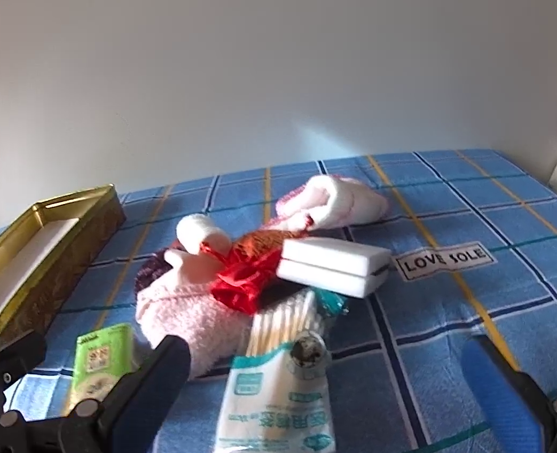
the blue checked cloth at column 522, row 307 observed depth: 0.19 m
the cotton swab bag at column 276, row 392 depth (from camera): 0.15 m
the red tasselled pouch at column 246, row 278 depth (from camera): 0.21 m
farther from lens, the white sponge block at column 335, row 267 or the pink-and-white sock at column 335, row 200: the pink-and-white sock
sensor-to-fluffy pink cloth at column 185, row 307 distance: 0.22 m
